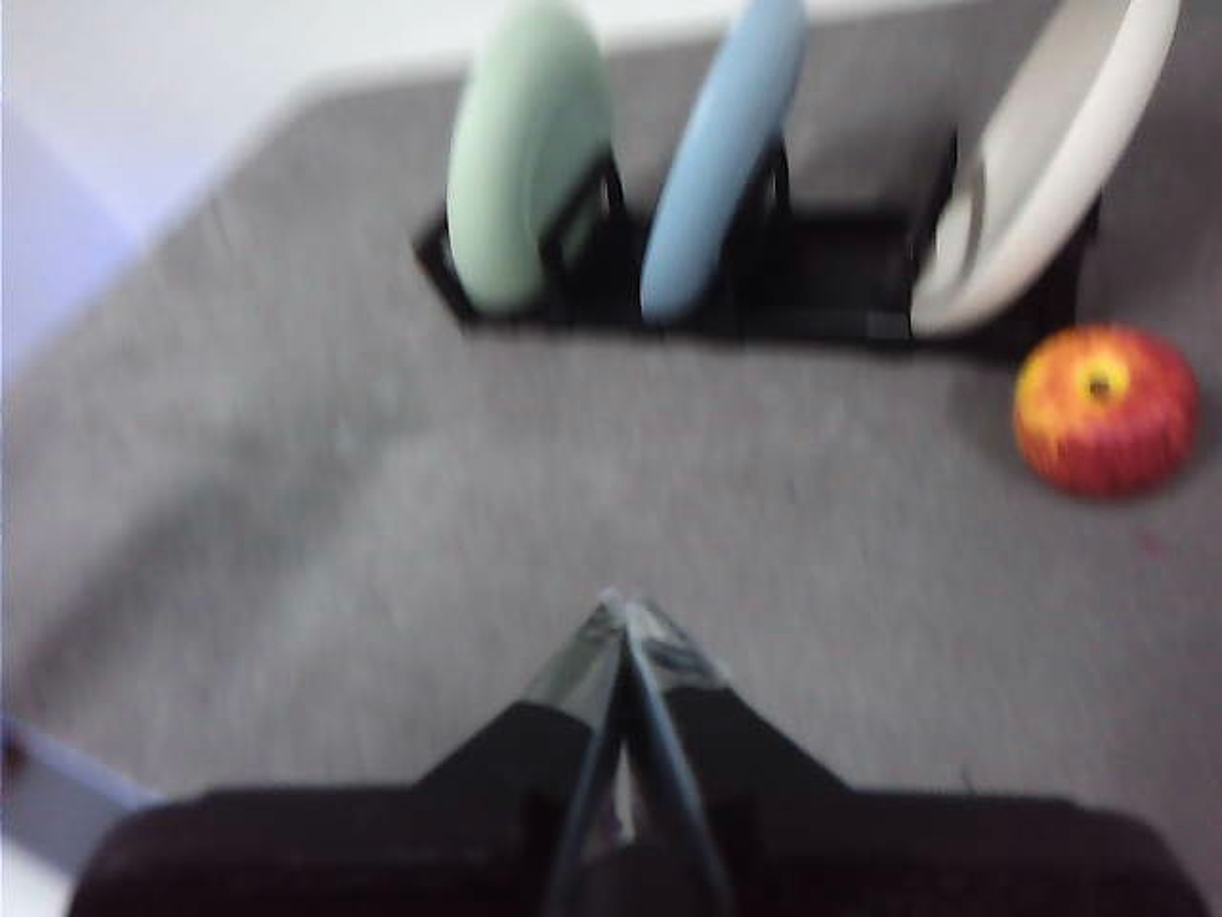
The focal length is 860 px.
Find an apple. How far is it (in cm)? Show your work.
Pixel: (1104, 396)
Opposite edges: (1106, 325), (1106, 495)
Size in pixels = 495 - 325 = 170 px
Actual size ~ 7.5 cm
Distance = focal length * actual size / size in pixels = 860 * 7.5 / 170 = 37.9 cm
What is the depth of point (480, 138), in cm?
47.5
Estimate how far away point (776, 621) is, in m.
0.411
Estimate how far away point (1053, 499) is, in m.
0.410
